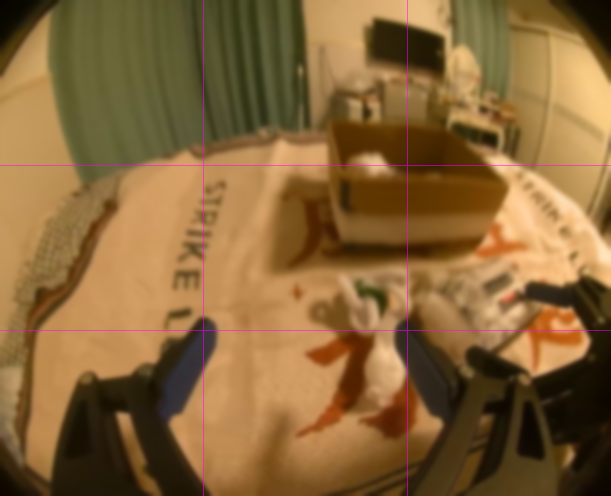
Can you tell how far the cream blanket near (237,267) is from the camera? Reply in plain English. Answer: Roughly 27.4 cm.
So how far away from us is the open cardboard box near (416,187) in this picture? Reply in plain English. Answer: That's 19.4 cm.
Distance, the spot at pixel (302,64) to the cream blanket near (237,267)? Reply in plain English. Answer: My estimate is 200.9 cm.
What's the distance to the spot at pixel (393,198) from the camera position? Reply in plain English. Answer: Around 20.5 cm.
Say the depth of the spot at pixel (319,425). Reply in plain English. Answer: It's about 14.8 cm away.
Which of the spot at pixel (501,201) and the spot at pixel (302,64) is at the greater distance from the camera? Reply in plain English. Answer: The spot at pixel (302,64) is the farther one.
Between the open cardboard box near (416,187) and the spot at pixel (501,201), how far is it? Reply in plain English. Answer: Looks like 13.0 cm.
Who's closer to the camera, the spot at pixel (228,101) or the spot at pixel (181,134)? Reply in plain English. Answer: Should be the spot at pixel (181,134).
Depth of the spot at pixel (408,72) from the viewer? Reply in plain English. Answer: 142.8 cm.
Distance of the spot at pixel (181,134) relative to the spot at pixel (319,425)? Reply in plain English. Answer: Close to 167.4 cm.
